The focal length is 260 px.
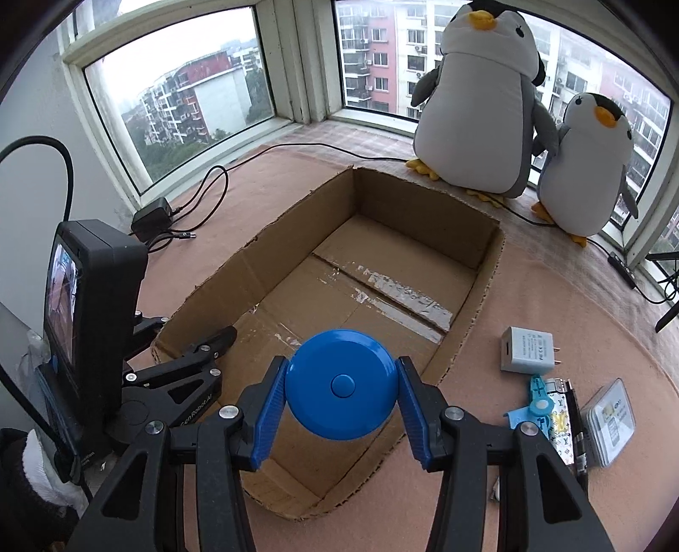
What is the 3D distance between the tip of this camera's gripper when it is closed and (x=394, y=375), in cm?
3.0

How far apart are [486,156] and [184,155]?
0.531 metres

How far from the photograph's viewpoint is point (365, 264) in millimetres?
254

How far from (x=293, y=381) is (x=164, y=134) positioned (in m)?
0.524

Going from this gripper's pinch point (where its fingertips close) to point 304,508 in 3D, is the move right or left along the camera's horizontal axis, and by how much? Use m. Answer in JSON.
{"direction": "left", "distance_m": 0.022}

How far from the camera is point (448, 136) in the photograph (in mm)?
277

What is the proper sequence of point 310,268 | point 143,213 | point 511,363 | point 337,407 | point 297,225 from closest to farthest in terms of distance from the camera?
point 337,407 < point 511,363 < point 297,225 < point 310,268 < point 143,213

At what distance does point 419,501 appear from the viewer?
140 mm

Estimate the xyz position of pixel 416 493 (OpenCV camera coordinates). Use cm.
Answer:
(5.5, 14.4, 14.4)

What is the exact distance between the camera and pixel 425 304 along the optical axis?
22.4 cm

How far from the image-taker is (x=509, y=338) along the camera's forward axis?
0.184 meters

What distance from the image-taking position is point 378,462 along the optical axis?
112 mm

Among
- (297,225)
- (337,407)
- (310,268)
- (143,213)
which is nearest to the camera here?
(337,407)

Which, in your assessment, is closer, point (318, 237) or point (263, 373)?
point (263, 373)

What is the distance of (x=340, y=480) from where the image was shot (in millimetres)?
149

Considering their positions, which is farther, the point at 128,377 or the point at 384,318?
the point at 384,318

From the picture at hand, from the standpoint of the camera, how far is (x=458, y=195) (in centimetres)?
32.3

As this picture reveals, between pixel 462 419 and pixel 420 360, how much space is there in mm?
131

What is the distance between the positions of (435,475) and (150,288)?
0.368 metres

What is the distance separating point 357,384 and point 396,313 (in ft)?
0.414

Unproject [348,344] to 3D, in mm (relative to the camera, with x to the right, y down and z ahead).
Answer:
(3, 21, 112)

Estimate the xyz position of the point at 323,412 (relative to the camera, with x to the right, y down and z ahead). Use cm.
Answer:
(-0.7, 5.0, 10.3)

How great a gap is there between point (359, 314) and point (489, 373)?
0.413 ft

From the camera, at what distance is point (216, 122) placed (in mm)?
414

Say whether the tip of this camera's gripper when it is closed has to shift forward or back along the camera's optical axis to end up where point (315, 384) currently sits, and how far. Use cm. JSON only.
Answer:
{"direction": "back", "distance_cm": 2.3}

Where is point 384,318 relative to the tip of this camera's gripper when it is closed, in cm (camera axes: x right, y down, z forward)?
(3.6, -1.6, 9.2)

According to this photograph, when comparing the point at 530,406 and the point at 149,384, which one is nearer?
the point at 149,384
